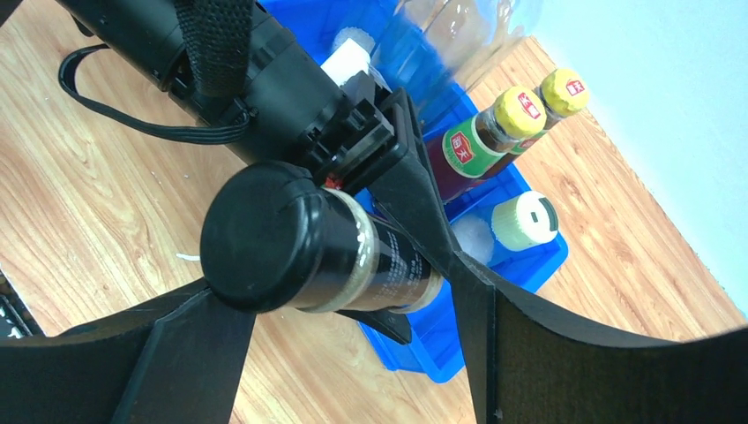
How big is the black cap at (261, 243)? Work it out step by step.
Real size: about 3.7 cm
Edge pixels: (258, 312), (266, 163)
Size in the image = sqrt((266 - 258)^2 + (312 - 163)^2) = 149 px
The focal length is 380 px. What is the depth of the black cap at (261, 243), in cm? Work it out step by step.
Distance from the camera = focal length * real size / size in the image = 380 * 3.7 / 149 = 9.4 cm
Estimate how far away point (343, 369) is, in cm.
33.3
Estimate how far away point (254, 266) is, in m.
0.089
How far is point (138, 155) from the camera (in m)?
0.322
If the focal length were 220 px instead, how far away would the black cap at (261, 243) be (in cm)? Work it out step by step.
Distance from the camera = focal length * real size / size in the image = 220 * 3.7 / 149 = 5.5 cm
